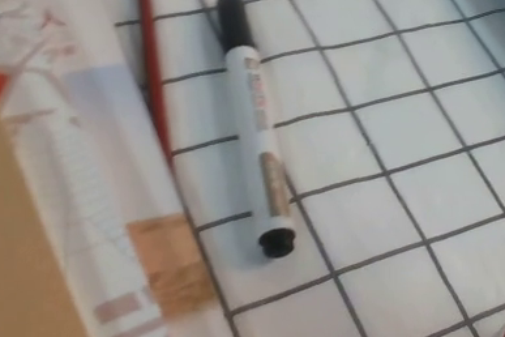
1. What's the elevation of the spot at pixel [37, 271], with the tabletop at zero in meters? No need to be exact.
~0.04 metres
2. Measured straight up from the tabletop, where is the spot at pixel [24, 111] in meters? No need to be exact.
~0.03 metres
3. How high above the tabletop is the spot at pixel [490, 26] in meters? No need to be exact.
~0.00 metres
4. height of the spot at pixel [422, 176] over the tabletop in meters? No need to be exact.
~0.00 metres
